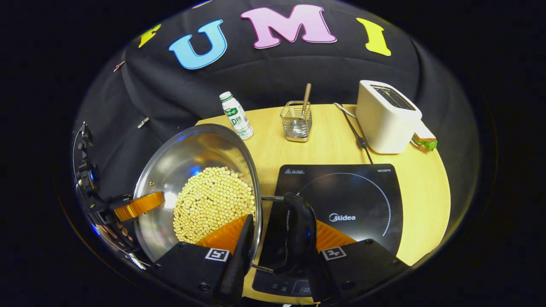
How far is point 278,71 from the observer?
0.52 m

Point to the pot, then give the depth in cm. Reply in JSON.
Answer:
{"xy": [187, 153], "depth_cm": 20.8}

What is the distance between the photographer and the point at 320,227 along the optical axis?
0.10 metres

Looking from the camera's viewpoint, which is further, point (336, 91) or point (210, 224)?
point (336, 91)

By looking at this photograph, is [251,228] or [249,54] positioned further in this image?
[249,54]

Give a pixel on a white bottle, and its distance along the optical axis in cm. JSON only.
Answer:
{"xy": [236, 115], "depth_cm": 40.4}

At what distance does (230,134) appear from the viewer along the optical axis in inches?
6.24

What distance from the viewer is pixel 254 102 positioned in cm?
69.1

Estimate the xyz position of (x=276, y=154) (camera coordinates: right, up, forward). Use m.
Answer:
(0.008, 0.008, 0.399)

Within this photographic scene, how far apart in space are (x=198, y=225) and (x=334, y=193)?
0.24 meters

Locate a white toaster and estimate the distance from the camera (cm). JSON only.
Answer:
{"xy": [386, 115], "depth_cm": 21.0}

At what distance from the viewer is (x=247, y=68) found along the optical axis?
0.53 m

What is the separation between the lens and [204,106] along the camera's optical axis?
68.1 cm

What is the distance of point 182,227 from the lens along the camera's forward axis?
0.16 metres

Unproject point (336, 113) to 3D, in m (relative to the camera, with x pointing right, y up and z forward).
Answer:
(0.243, 0.190, 0.464)

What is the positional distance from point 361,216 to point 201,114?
90.2cm

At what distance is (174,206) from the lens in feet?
0.63

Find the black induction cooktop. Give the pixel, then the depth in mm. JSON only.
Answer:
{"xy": [350, 192], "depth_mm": 225}

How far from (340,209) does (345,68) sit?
65.0 cm

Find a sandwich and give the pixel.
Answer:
[424,141]

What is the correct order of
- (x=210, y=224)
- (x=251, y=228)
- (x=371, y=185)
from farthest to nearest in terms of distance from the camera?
(x=371, y=185)
(x=210, y=224)
(x=251, y=228)

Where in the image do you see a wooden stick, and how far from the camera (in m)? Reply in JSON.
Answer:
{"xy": [306, 97], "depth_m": 0.366}

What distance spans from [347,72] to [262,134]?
0.53m
